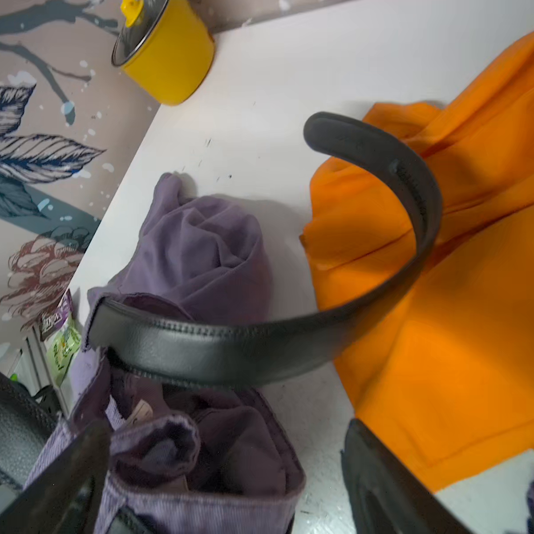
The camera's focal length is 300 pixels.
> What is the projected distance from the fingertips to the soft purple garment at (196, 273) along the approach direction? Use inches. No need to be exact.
Around 9 inches to go.
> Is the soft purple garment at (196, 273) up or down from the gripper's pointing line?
Shift down.
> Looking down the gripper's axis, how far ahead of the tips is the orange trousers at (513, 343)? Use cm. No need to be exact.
The orange trousers at (513, 343) is 6 centimeters ahead.
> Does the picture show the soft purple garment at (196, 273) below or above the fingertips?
The soft purple garment at (196, 273) appears above the fingertips in the picture.
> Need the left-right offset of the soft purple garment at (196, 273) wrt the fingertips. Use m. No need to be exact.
I'd say 0.03 meters left.
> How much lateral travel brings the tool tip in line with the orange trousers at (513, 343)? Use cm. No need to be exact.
That's 15 centimeters right.
